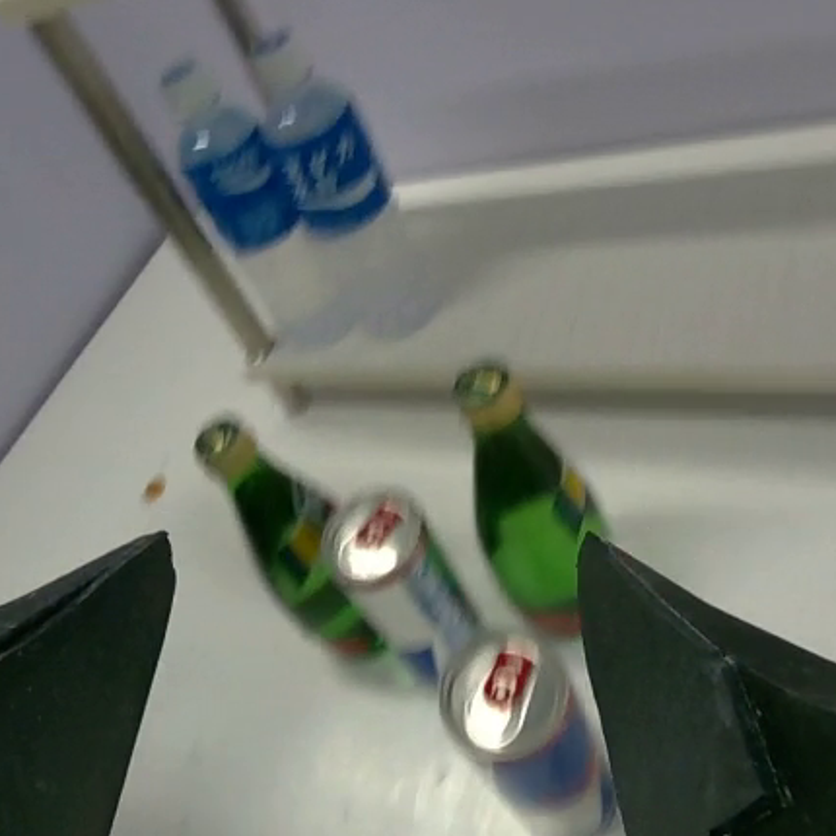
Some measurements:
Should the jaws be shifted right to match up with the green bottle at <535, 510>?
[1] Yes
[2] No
1
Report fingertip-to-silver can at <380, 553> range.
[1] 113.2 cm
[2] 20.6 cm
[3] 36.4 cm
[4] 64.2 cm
2
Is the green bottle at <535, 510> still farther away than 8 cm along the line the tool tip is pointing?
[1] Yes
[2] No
1
